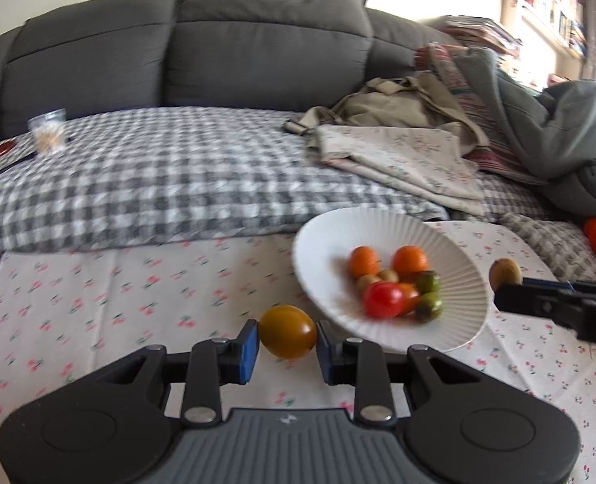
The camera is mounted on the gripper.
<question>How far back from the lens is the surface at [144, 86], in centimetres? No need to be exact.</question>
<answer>about 66 cm</answer>
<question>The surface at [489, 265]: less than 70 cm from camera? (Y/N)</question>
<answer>Y</answer>
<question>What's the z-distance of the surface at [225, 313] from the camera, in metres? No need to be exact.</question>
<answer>about 0.27 m</answer>
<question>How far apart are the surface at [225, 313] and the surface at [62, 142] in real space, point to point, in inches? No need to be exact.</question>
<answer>about 18 in</answer>
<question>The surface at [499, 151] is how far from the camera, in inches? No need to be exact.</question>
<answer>about 22 in</answer>
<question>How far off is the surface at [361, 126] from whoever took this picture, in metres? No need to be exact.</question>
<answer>about 0.64 m</answer>
